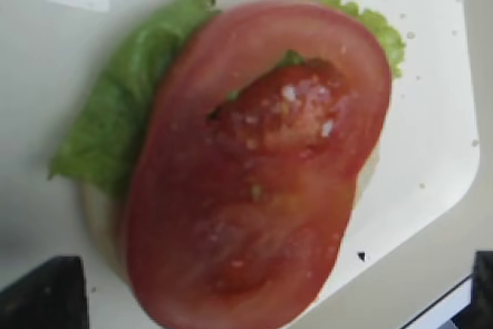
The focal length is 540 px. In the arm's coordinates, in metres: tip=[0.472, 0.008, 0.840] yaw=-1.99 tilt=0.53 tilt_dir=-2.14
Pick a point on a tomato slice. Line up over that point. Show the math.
Tomato slice: pixel (241, 203)
Where the gripper would land: (233, 241)
Offset right in the picture ≈ 0.003 m
Offset up in the picture ≈ 0.010 m
Picture right, in the arm's axes = (cos(yaw), sin(yaw)) = (cos(-1.99), sin(-1.99)) = (-0.407, -0.913)
Picture up, in the arm's axes = (-sin(yaw), cos(yaw)) = (0.913, -0.407)
Move = offset right × picture right + offset up × picture up = 0.003 × (-0.407, -0.913) + 0.010 × (0.913, -0.407) = (0.008, -0.007) m
Goal = tip + move = (0.472, 0.008) + (0.008, -0.007) = (0.480, 0.001) m
Length of the move = √(0.008² + (-0.007)²) = 0.011 m
Already lined up (within 0.02 m)? 0.011 < 0.02, so yes
